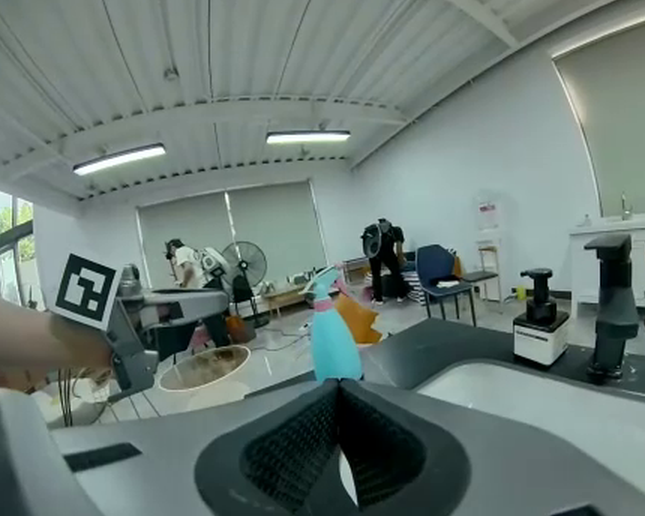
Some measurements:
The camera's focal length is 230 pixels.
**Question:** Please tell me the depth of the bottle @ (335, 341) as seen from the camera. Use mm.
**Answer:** 355 millimeters.

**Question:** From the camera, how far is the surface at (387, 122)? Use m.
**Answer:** 3.161 meters.

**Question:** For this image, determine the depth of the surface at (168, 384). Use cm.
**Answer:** 116.6 centimeters.

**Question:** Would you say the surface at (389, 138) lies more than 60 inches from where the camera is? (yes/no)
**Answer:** Yes.

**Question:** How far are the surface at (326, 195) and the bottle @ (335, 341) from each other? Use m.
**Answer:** 4.795 meters.

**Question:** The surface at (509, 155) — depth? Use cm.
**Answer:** 203.9 centimeters.

